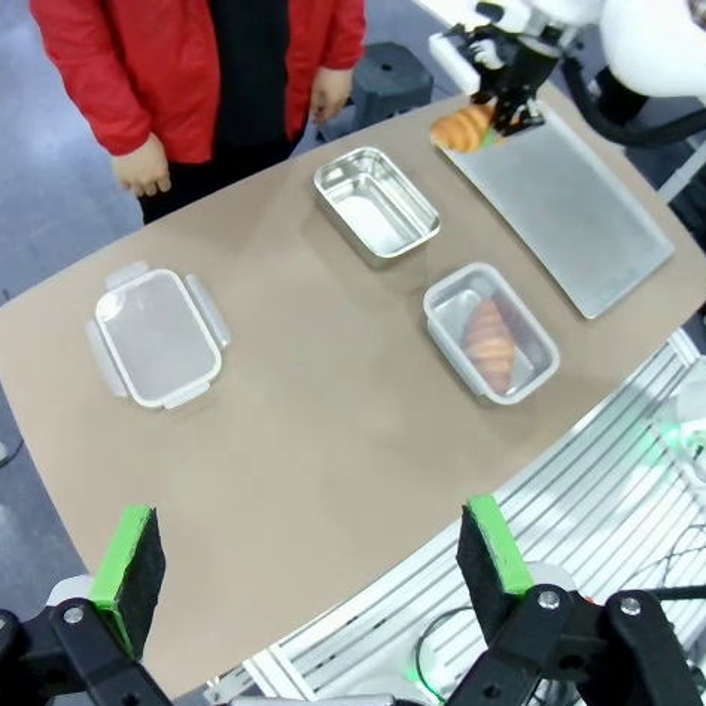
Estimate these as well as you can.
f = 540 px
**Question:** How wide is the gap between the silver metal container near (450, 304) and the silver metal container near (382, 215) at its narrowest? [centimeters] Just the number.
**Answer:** 6.2

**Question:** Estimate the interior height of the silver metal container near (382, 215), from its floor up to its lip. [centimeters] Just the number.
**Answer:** 5.1

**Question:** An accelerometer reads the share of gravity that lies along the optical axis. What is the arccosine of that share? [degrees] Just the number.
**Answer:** 23

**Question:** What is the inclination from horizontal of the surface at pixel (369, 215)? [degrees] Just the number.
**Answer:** 0

